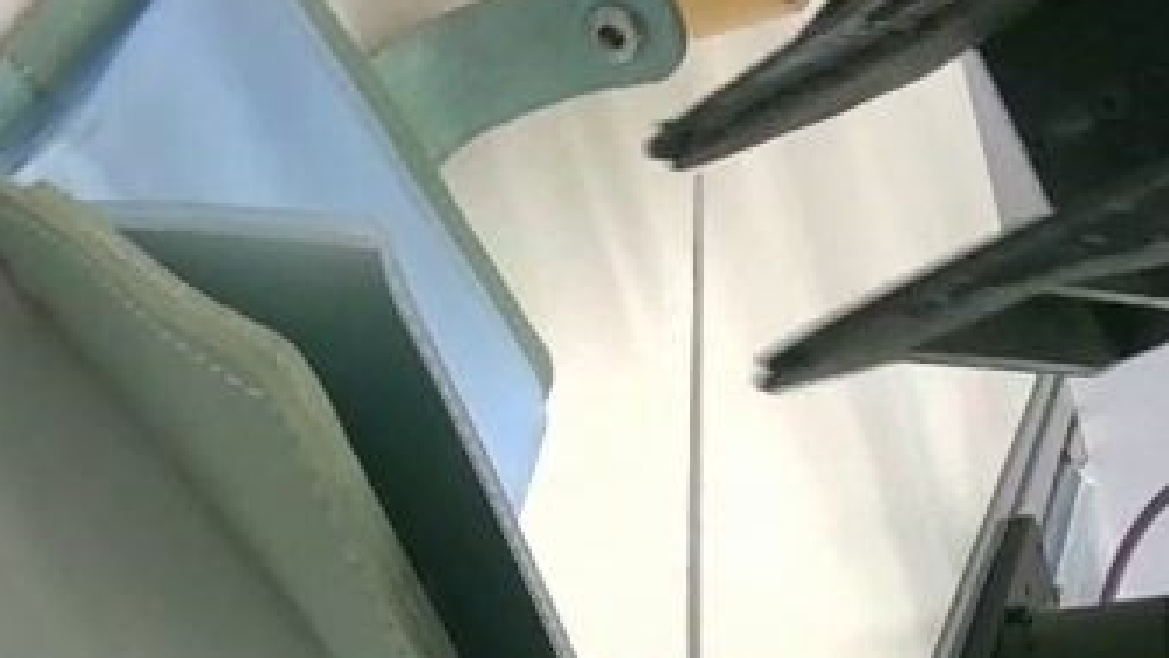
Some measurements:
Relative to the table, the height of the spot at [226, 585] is 0 centimetres.
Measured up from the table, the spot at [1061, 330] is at 9 centimetres.
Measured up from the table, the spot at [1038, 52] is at 10 centimetres.
